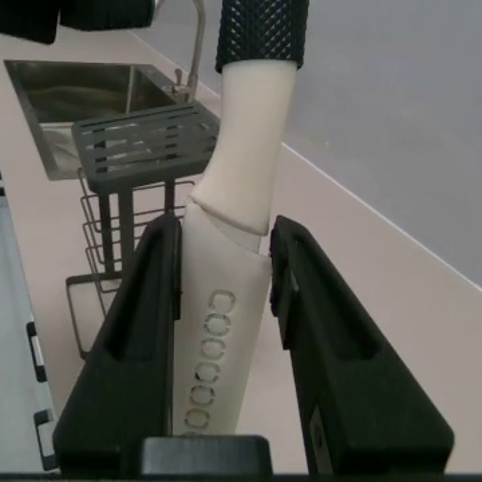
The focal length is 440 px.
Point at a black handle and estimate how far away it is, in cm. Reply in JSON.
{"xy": [261, 26], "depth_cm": 9.6}
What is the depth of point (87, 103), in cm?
109.4
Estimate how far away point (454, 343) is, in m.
0.480
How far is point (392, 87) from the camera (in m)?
0.727
